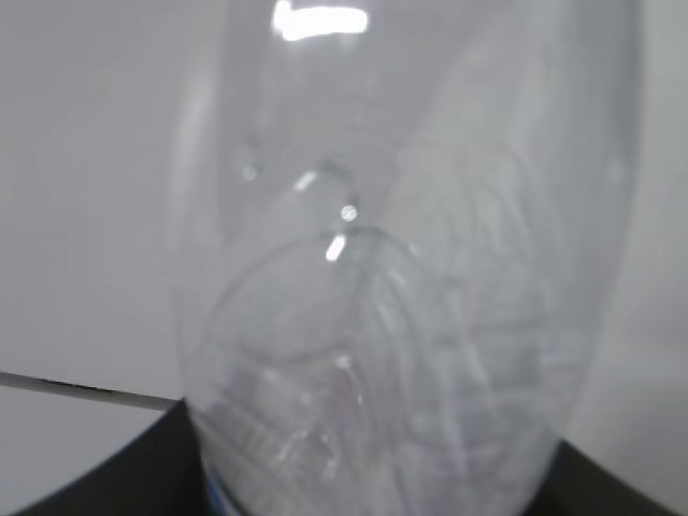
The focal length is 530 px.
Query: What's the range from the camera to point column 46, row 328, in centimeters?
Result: Depth: 33.0 centimeters.
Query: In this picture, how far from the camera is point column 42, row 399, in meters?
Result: About 0.316 meters from the camera.
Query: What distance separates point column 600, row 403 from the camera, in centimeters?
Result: It's roughly 24.5 centimeters from the lens.
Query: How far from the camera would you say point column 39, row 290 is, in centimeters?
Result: That's 33.0 centimeters.
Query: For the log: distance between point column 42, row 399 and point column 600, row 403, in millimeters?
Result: About 306 millimeters.
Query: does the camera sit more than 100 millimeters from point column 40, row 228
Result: yes
